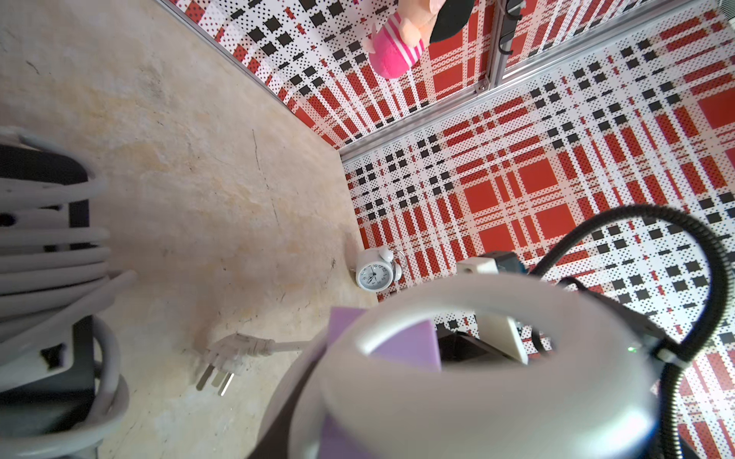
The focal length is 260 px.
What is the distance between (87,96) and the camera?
207mm

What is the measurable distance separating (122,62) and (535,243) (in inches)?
30.97

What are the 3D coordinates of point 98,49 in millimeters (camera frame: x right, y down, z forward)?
(-239, -146, 225)

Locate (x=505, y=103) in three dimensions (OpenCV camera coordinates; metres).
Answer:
(0.365, -0.315, 0.703)

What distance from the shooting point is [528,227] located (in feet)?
2.159

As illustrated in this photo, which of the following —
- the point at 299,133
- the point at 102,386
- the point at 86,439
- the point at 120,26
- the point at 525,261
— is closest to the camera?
the point at 86,439

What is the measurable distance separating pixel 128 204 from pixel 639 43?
101.8 centimetres

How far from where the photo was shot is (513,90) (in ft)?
2.292

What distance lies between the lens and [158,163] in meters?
0.244

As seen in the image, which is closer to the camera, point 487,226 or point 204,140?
point 204,140

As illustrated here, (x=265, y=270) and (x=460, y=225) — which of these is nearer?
(x=265, y=270)

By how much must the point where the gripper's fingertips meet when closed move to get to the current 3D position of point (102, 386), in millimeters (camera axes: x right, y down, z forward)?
(-138, 26, 37)

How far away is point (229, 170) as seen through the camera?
32.7 cm

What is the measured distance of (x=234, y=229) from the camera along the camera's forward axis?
305 mm

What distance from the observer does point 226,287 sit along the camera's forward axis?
0.272m

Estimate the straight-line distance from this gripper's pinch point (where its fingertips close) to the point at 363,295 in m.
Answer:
0.519

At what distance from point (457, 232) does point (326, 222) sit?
1.221 ft

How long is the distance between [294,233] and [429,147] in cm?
50.4

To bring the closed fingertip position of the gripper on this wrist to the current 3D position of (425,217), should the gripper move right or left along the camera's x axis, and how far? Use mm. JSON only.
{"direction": "right", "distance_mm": 157}

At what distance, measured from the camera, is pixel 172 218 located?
0.791 feet

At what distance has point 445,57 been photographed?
0.582 m

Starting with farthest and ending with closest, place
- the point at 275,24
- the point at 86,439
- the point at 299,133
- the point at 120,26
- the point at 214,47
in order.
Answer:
1. the point at 299,133
2. the point at 275,24
3. the point at 214,47
4. the point at 120,26
5. the point at 86,439

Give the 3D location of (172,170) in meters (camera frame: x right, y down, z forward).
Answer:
(-0.197, -0.052, 0.255)

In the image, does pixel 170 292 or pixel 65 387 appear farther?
pixel 170 292

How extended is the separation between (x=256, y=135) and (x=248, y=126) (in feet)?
0.056

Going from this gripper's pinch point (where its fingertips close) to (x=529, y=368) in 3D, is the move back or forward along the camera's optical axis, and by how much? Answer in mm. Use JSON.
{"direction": "back", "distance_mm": 32}

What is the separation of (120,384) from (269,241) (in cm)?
22.6
